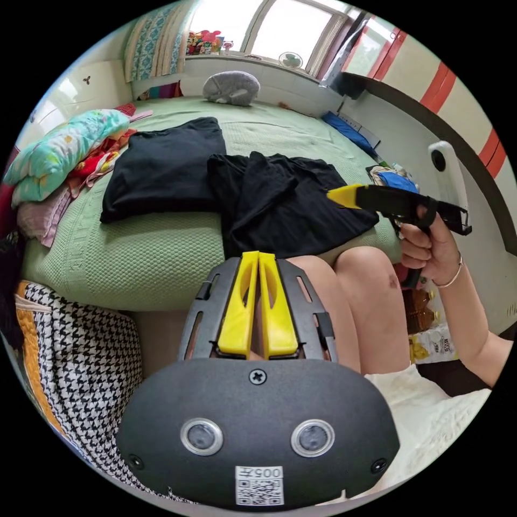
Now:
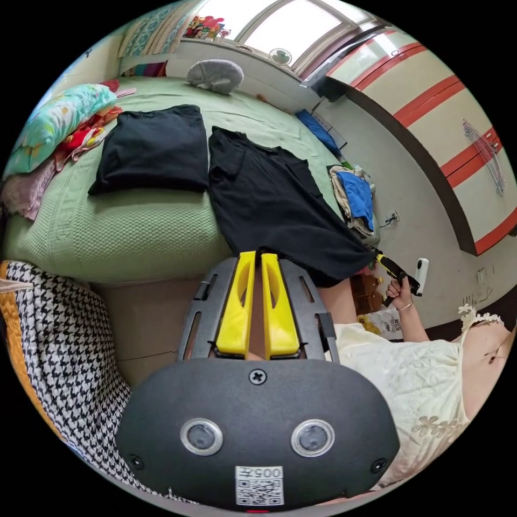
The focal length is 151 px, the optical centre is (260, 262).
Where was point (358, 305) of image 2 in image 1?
[408, 325]
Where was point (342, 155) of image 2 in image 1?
[378, 155]
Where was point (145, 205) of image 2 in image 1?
[157, 233]
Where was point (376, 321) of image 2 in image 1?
[425, 341]
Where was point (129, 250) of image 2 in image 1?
[142, 283]
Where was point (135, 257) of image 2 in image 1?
[149, 291]
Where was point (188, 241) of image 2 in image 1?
[208, 273]
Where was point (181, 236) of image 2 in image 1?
[199, 267]
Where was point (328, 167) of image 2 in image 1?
[367, 169]
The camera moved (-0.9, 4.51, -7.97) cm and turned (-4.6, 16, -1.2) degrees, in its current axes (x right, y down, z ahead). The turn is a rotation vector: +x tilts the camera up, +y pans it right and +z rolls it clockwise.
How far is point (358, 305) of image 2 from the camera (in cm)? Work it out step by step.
Same point in image 1: (408, 325)
Lens distortion: too large to triangulate
Estimated depth ≈ 139.0 cm
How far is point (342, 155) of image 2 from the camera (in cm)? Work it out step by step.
Same point in image 1: (378, 155)
Lens distortion: too large to triangulate
Estimated depth ≈ 133.6 cm
